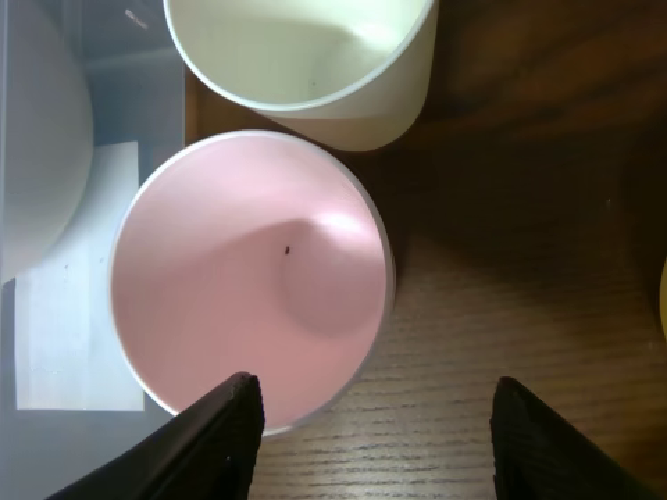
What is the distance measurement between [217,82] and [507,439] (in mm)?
111

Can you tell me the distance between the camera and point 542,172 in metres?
0.17

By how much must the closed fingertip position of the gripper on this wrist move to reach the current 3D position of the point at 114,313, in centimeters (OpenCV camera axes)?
(-6.7, -1.7, 3.2)

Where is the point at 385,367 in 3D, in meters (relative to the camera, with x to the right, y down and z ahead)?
(0.022, 0.049, 0.187)

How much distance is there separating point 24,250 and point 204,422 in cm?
16.1

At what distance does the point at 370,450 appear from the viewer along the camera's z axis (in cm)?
18.6

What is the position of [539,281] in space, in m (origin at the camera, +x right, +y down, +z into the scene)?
(0.082, 0.012, 0.172)

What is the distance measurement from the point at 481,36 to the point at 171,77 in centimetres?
14.3

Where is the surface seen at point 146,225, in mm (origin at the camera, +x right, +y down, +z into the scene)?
(-53, -7, 132)

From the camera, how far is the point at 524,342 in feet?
0.56

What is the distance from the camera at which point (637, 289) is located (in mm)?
162

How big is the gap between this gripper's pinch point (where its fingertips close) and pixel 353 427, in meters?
0.10

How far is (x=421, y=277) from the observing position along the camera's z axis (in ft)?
0.61

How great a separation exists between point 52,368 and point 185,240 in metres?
0.14

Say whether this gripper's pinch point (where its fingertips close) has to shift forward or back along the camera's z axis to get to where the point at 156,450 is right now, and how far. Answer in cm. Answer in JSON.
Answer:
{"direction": "back", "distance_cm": 2.6}

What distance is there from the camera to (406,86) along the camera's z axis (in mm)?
135

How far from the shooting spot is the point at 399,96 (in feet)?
0.45

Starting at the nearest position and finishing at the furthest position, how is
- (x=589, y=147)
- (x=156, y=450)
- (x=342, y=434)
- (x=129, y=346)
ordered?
(x=156, y=450)
(x=129, y=346)
(x=589, y=147)
(x=342, y=434)

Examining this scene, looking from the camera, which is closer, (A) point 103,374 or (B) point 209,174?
(B) point 209,174

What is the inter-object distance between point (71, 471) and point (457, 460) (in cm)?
18.0

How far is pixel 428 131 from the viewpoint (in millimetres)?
187

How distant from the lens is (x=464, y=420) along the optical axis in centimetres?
17.7

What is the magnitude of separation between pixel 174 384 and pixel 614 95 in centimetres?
18.7

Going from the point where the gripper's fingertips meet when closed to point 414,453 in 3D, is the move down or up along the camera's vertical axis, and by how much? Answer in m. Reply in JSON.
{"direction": "down", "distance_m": 0.049}

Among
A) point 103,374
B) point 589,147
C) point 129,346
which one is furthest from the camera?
point 103,374

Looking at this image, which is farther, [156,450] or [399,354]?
[399,354]

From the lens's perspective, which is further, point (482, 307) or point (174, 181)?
point (482, 307)
